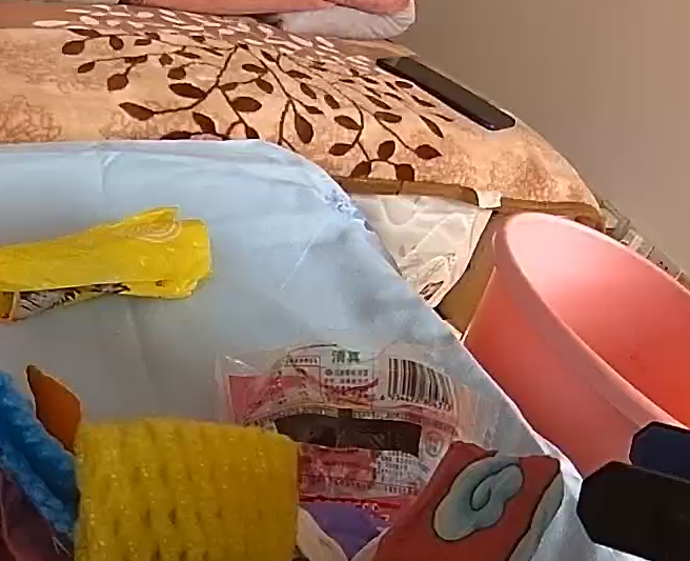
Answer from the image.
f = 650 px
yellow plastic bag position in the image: <102, 263>
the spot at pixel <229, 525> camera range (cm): 11.4
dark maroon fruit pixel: no dark maroon fruit in view
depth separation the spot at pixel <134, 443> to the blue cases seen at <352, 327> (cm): not found
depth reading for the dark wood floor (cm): not in this picture
